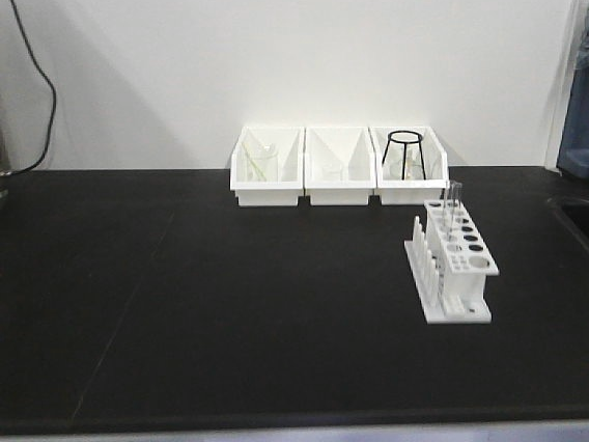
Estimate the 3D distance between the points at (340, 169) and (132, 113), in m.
0.534
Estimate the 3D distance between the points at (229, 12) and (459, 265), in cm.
77.9
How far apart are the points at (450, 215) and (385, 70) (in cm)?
48.2
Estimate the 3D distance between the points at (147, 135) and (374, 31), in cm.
61.5
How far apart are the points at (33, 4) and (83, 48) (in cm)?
13.4
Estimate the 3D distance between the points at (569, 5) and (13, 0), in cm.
125.0
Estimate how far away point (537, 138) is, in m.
1.332
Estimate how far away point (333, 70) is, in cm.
124.1
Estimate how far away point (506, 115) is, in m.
1.302
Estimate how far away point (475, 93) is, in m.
1.272
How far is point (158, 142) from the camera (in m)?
1.305
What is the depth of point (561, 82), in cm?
126.2
